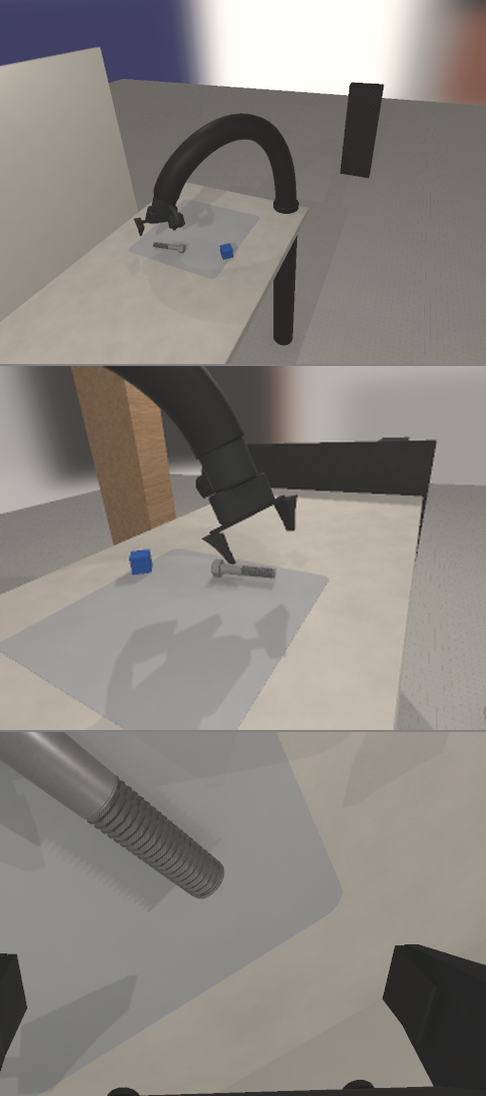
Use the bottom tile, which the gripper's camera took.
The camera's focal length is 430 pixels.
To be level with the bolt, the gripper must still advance 0.9 inches.
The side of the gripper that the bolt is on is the left.
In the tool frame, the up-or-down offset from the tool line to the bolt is 1.7 inches up.
